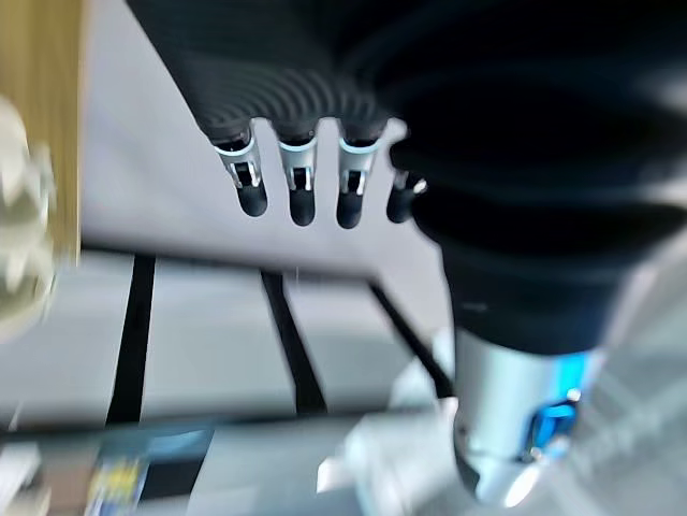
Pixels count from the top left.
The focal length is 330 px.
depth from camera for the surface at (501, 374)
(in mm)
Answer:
74 mm
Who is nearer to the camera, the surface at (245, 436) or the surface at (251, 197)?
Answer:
the surface at (251, 197)
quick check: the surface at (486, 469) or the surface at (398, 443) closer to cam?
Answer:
the surface at (486, 469)
